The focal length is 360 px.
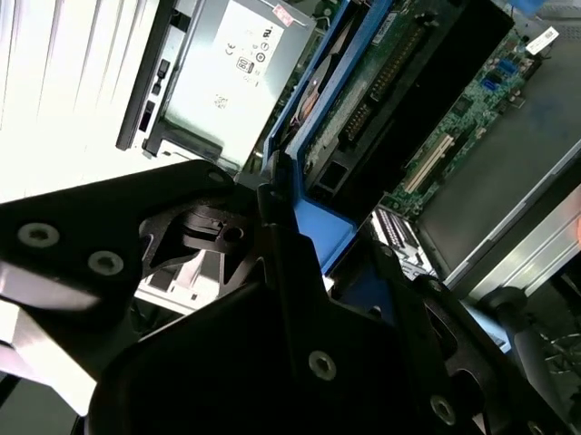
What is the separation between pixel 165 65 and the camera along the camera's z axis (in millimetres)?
261

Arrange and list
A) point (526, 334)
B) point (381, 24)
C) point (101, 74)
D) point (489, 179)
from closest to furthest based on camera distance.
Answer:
point (381, 24), point (101, 74), point (489, 179), point (526, 334)

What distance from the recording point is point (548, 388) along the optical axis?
494mm

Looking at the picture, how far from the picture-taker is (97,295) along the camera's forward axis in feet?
0.21

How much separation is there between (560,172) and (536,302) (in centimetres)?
162.7

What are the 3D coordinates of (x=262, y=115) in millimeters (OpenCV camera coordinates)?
(-21, -81, 290)

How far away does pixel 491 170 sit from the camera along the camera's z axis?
39.1cm

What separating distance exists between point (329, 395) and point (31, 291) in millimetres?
55

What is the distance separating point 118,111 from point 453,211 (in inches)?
14.30

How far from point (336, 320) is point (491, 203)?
0.34 m

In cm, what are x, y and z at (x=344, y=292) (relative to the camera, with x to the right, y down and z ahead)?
(1.9, 2.7, 12.6)

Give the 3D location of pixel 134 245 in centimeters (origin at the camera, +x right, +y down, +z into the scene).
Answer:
(-3.2, 0.6, 7.4)

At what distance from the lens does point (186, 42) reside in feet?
0.86

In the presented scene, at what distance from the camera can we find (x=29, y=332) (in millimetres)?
66

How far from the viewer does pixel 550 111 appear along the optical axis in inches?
13.95

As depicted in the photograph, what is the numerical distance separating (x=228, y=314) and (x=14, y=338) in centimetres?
4.2

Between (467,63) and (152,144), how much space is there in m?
0.24

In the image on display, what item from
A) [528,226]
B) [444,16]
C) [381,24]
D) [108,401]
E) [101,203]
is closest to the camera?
[108,401]

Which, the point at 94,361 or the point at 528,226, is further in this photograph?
the point at 528,226

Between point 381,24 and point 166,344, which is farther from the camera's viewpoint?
point 381,24

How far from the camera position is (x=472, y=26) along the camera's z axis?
0.10 meters

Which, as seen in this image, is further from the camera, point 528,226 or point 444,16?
point 528,226

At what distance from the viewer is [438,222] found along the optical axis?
1.449ft
